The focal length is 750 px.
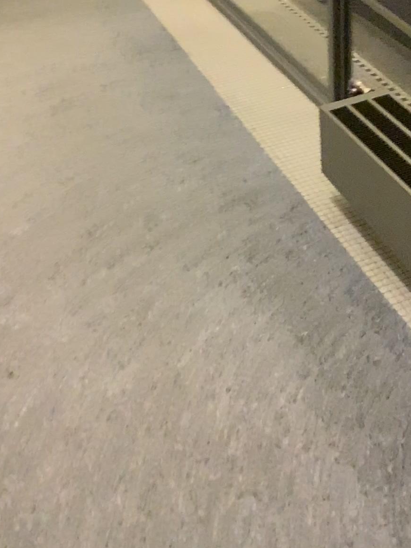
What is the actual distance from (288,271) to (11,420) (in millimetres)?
726

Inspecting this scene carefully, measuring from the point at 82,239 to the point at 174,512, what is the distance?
2.91 ft

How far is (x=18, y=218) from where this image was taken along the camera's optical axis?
2188 mm

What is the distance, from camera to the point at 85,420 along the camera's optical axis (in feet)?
5.28

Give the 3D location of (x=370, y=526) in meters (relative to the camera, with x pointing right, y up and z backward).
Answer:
(0.29, -0.44, -1.35)

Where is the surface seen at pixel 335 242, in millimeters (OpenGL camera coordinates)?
(334, 80, -1934)

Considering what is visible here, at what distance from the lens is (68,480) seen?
1.50 meters

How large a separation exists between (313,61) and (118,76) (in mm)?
743

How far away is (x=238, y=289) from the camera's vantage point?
1.85 metres

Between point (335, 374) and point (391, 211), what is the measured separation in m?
0.38

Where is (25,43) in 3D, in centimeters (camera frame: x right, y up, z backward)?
(-77, 98, -319)

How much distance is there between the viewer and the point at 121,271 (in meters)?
1.96

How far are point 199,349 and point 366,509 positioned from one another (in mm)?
520

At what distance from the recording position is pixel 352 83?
2.47m

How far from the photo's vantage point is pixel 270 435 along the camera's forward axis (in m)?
1.52

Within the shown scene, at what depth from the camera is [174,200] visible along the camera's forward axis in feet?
7.10

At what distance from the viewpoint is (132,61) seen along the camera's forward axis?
9.55 ft
